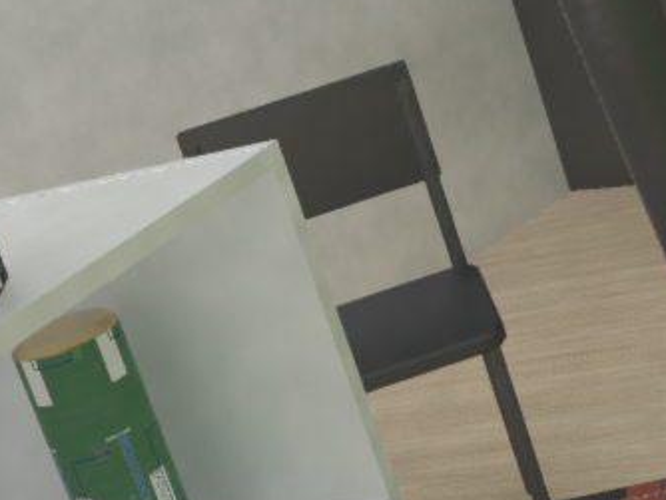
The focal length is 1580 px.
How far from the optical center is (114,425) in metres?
0.777

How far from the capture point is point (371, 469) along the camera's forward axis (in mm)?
801

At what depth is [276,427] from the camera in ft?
2.684

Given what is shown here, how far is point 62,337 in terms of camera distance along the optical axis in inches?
30.29

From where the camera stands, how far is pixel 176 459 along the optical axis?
85.7 centimetres

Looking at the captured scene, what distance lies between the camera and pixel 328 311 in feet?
2.558

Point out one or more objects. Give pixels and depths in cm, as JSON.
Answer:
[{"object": "can", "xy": [108, 449], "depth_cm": 77.7}]
